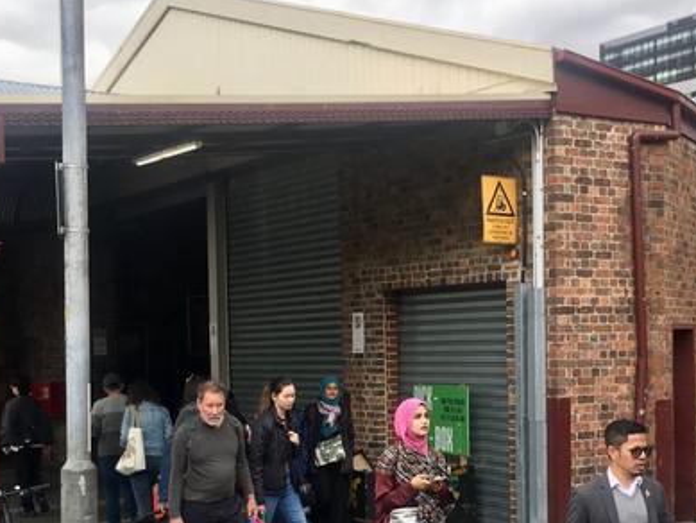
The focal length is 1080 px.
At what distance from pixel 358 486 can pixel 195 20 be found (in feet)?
26.7

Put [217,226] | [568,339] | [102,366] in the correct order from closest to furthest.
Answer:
[568,339], [217,226], [102,366]

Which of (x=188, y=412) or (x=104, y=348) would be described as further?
(x=104, y=348)

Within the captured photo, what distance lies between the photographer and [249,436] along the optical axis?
8.76m

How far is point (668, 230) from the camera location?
11.0 metres

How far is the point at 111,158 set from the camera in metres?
11.1

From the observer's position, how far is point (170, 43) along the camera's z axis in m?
17.1

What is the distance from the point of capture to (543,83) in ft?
33.1

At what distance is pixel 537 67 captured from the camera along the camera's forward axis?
1013 cm

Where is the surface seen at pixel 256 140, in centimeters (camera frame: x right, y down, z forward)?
(-88, -117, 1051)

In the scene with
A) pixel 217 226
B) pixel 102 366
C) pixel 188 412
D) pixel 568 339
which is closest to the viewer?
pixel 188 412

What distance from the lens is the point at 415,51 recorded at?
11770 millimetres

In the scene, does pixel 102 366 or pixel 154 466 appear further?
pixel 102 366

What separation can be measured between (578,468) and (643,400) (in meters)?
0.97

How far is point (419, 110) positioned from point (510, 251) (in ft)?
5.70

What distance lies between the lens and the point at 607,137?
10.4 metres

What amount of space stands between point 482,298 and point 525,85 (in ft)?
6.96

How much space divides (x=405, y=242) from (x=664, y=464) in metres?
3.47

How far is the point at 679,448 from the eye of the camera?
1145 cm

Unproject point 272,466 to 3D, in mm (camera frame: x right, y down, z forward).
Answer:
(-581, 1585, 8346)

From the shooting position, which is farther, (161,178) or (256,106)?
(161,178)

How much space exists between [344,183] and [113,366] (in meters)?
7.80

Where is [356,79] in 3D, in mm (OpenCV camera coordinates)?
(106, -2137, 12765)
